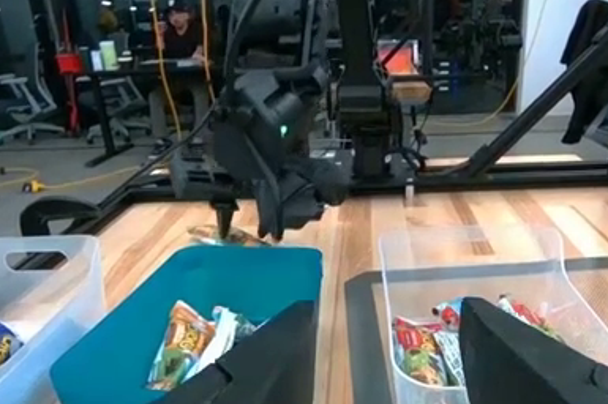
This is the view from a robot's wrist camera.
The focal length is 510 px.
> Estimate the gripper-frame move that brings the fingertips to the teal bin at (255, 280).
In the gripper frame, the offset from the fingertips to the teal bin at (255, 280) is 8.8 cm to the left, 13.0 cm down and 30.2 cm forward.
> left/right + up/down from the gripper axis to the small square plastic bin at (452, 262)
Shift 9.6 cm to the right and 14.6 cm down.
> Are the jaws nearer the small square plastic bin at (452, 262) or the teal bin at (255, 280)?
The answer is the teal bin.
